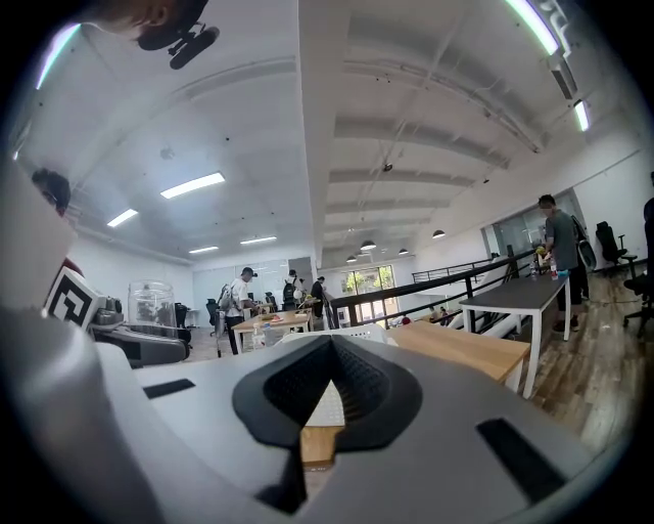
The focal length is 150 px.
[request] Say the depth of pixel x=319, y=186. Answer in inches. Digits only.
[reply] 59.4
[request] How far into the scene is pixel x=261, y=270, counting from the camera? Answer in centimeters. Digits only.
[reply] 529.5
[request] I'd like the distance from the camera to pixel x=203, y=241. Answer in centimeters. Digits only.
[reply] 496.3
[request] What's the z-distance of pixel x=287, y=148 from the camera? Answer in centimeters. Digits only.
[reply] 243.5
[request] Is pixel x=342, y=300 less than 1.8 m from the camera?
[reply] yes
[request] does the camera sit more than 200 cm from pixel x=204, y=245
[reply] yes
